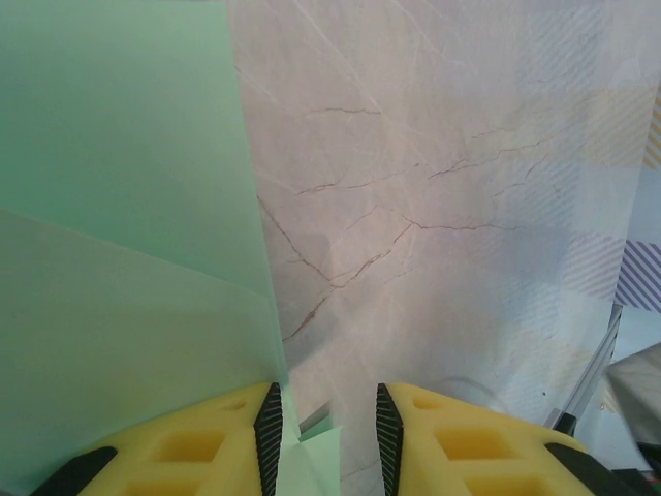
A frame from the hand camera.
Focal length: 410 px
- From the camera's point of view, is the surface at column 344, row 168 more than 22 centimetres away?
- no
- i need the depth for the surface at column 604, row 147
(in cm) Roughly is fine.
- 28 centimetres
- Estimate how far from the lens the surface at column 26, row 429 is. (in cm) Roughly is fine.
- 6 centimetres
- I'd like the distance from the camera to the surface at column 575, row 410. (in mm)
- 417 millimetres
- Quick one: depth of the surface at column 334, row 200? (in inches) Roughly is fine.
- 4 inches
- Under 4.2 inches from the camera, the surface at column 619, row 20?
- no
